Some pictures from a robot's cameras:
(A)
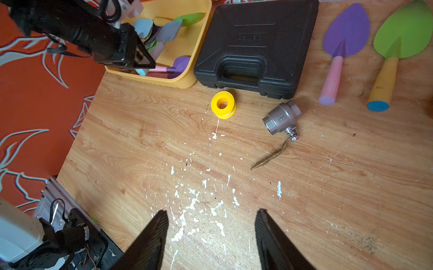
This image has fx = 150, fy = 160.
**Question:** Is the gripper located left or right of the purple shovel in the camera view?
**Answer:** left

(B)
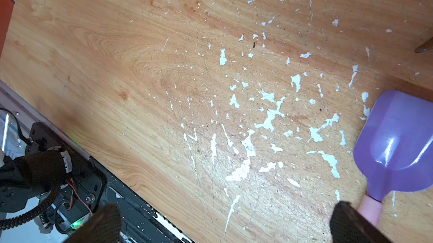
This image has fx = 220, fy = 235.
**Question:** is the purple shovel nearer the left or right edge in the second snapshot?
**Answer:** right

